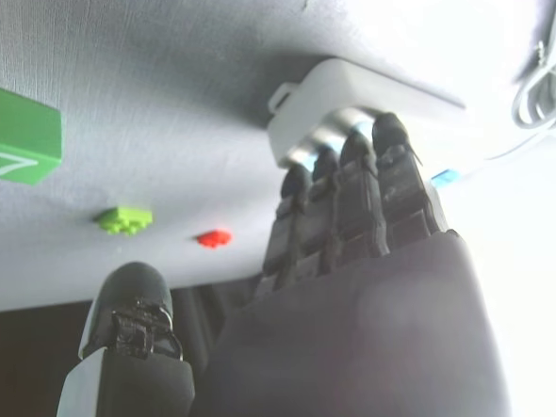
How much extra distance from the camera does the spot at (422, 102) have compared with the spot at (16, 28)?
About 7.8 centimetres
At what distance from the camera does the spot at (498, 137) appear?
About 30.8 centimetres
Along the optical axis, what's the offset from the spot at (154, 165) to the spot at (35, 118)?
About -8.0 centimetres
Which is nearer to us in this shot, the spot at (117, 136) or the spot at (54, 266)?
The spot at (117, 136)
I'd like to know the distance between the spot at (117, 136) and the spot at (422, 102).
About 17.7 centimetres
